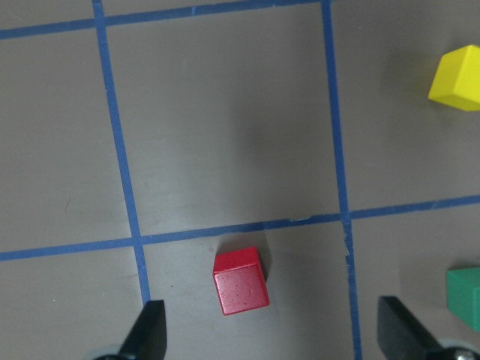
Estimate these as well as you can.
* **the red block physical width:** 4.9 cm
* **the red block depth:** 35.3 cm
